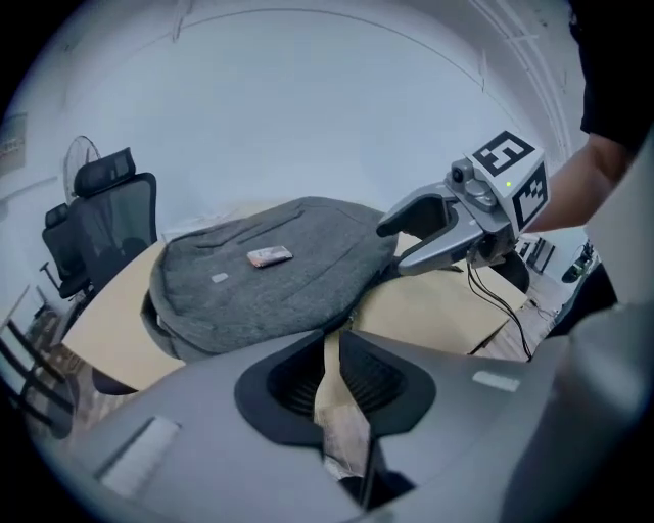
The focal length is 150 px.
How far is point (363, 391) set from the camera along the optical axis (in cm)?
7.3

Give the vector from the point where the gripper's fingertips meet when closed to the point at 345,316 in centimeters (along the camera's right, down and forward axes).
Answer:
(1.3, 1.8, 7.5)

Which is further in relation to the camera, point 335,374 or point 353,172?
point 353,172

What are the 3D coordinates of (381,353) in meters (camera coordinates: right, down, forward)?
(0.026, 0.047, 0.067)

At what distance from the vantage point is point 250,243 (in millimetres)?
280

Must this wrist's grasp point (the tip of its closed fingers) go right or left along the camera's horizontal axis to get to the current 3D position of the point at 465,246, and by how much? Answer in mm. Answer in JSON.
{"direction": "right", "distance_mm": 125}

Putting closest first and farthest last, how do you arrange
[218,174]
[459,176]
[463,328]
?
1. [459,176]
2. [463,328]
3. [218,174]

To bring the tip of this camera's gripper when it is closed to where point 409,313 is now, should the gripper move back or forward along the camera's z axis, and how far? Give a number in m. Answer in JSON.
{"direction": "forward", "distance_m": 0.094}

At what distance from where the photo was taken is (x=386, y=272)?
0.27 metres

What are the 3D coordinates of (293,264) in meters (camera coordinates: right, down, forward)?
(-0.055, 0.009, 0.241)

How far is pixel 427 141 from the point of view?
0.85m

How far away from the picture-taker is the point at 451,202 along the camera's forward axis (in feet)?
0.49

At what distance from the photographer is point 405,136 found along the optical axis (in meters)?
0.82

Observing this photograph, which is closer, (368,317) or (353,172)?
(368,317)

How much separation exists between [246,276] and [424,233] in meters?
0.27

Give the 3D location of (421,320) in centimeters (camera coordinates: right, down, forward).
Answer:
(13.2, 8.8, 19.3)

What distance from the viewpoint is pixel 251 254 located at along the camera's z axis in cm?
24.4

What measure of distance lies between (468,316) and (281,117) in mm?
1113

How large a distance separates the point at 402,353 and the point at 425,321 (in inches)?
6.70

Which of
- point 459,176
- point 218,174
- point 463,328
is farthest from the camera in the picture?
point 218,174

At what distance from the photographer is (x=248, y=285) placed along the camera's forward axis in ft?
0.66

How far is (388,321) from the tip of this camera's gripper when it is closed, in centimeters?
11.6

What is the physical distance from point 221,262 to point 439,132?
1.53 metres

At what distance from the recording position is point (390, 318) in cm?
19.8

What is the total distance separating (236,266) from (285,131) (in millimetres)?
880

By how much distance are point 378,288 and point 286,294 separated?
14.3 cm
